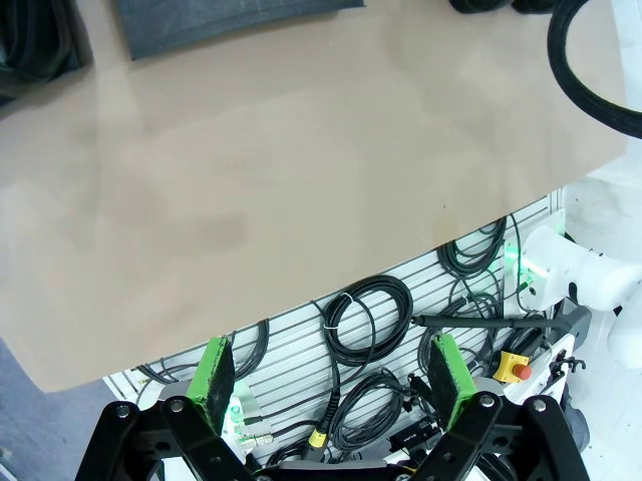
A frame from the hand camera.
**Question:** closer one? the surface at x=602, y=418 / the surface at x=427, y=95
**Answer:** surface at x=427, y=95

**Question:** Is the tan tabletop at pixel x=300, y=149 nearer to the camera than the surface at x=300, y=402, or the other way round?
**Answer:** tan tabletop at pixel x=300, y=149

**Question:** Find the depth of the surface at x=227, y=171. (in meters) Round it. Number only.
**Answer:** 0.36

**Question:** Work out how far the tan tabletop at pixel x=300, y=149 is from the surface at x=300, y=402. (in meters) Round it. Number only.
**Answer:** 0.50

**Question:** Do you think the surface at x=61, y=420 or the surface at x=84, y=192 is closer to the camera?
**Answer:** surface at x=84, y=192

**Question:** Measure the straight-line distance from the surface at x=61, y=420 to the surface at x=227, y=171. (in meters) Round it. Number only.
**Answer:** 1.75

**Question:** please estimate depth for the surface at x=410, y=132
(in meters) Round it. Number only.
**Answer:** 0.41

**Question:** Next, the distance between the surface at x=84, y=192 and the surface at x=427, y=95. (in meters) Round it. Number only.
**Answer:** 0.40

